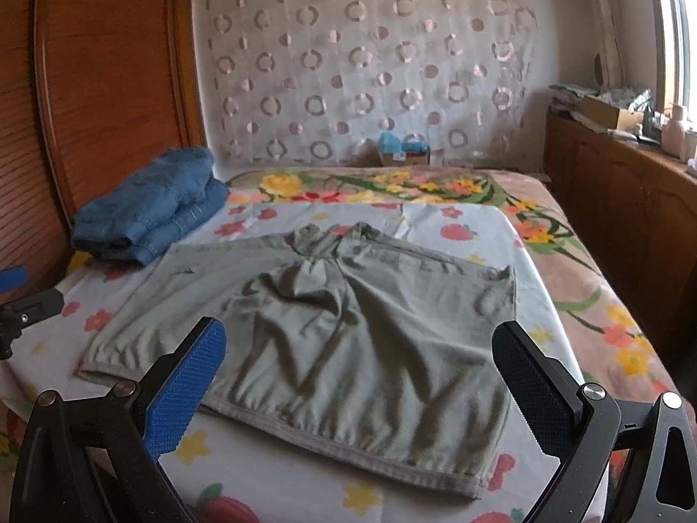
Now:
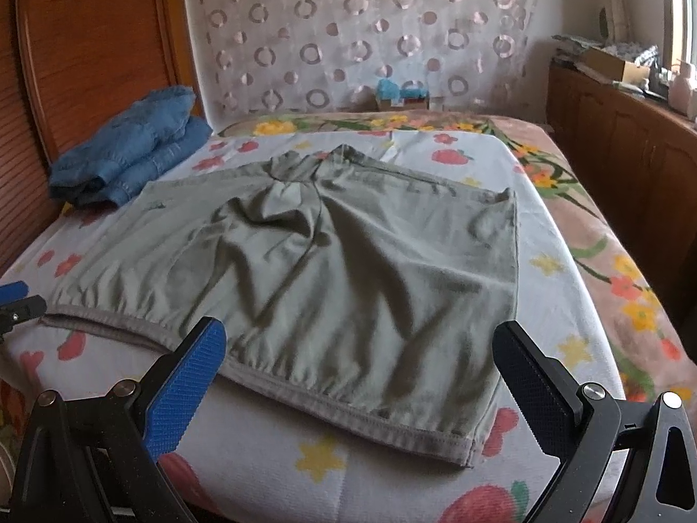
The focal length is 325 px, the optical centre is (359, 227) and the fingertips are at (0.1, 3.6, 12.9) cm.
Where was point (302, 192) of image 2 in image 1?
[326, 270]
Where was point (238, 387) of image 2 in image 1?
[290, 445]
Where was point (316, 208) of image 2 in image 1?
[342, 288]
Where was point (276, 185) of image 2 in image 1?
[304, 263]
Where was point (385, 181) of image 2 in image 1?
[400, 259]
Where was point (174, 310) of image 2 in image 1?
[221, 378]
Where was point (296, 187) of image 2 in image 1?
[321, 265]
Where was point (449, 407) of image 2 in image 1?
[461, 454]
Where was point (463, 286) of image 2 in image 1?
[471, 360]
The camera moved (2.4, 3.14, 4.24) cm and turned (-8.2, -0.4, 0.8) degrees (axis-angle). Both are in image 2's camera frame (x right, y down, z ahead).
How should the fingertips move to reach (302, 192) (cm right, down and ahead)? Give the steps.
Match in image 1: (326, 270)
Lens distortion: small
Without the rotation = (326, 270) rotated by (8.2, 0.4, -0.8) degrees = (329, 224)
Parallax in y = 224 - 192 = 32 px
Pixels from centre = 224 - 227 = -3 px
Depth = (focal length × move down - pixels from centre × move ahead) / parallax = (325 × 3.14 - (-3) × 4.24) / 32 = (1020.5 - (-12.72)) / 32 = 1033.22 / 32 = 32.3 cm
Right of the camera = (x - centre x) × depth / focal length = (302 - 359) × 32.3 / 325 = -5.7 cm
Down from the camera = (y - centre y) × depth / focal length = (192 - 227) × 32.3 / 325 = -3.5 cm
From the fingertips = (right, down, depth) - fingertips = (-5.7, -3.5, 32.3) - (0.1, 3.6, 12.9) = (-5.8, -7.1, 19.4) cm
Between the fingers? no
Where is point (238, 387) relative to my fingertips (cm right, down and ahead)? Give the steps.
Match in image 1: (290, 445)
Lens distortion: noticeable, but triangulation still works here
Without the rotation = (290, 445) rotated by (8.2, 0.4, -0.8) degrees = (300, 384)
Parallax in x = 300 - 238 = 62 px
Pixels from centre = 300 - 359 = -59 px
Depth = (focal length × move right - pixels from centre × move ahead) / parallax = (325 × 2.4 - (-59) × 4.24) / 62 = (780 - (-250.16)) / 62 = 1030.16 / 62 = 16.6 cm
Right of the camera ≈ -7.2 cm
Down from the camera ≈ 9.5 cm
From the fingertips = (right, down, depth) - fingertips = (-7.2, 9.5, 16.6) - (0.1, 3.6, 12.9) = (-7.3, 5.9, 3.7) cm
Between the fingers? no
